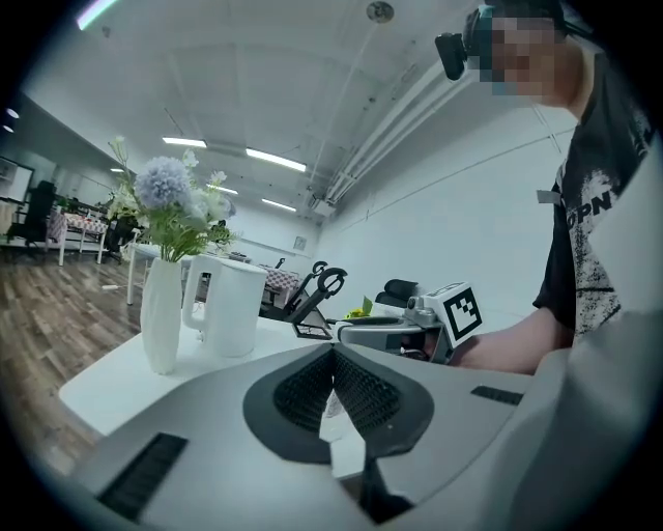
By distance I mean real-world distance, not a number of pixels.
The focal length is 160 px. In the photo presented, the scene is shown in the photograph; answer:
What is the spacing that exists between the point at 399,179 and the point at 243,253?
5897 millimetres

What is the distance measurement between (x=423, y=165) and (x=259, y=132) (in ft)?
11.495

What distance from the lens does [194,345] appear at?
0.291m

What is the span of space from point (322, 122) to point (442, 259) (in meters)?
3.086

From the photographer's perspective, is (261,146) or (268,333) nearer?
(268,333)

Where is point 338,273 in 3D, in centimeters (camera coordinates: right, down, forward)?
(3.9, 3.5, 89.1)

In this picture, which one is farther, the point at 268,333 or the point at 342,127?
the point at 342,127

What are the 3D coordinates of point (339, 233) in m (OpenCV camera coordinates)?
(0.203, -0.863, 3.994)

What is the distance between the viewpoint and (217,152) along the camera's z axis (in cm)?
330.4

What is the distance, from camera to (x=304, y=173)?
13.194 feet

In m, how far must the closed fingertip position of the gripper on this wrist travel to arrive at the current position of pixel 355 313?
0.579

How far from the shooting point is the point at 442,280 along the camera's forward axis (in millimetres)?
1048

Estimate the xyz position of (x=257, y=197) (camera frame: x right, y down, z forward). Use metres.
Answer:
(-2.847, -2.684, 5.423)

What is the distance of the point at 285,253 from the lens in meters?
6.039

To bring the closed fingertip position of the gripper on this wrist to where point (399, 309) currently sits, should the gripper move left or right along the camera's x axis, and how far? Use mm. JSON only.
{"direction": "right", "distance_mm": 233}

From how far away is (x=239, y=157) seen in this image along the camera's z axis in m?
3.495

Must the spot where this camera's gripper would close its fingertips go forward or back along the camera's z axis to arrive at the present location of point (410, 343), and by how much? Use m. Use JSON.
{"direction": "forward", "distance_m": 0.064}

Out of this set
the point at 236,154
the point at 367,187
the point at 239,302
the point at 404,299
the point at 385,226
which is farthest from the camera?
the point at 236,154

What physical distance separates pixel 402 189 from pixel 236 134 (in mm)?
4034

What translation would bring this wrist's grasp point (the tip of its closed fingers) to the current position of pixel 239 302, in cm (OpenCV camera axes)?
(-22.3, 2.9, 22.4)

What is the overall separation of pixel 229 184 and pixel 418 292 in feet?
21.529

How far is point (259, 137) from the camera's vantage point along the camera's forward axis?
9.445 ft

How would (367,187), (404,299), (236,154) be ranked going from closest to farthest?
1. (404,299)
2. (367,187)
3. (236,154)

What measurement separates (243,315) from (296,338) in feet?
0.875

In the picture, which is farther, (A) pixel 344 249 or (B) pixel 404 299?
(A) pixel 344 249

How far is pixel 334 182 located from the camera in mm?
3254

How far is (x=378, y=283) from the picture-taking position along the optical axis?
1.856 metres
